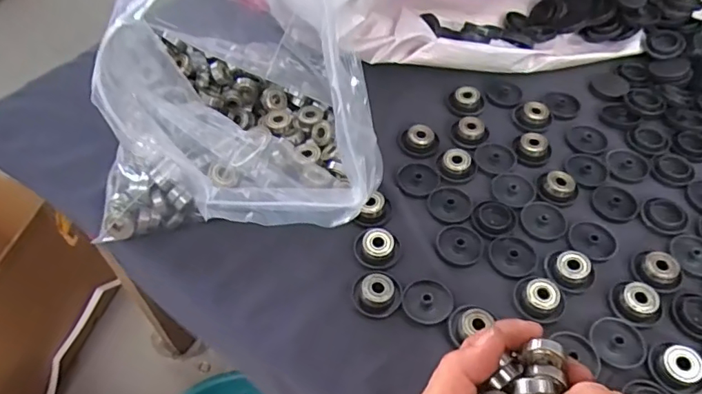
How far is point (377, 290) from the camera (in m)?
0.35
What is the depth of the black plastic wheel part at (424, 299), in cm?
35.6
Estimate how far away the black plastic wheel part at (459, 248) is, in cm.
38.4
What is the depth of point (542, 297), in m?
0.35
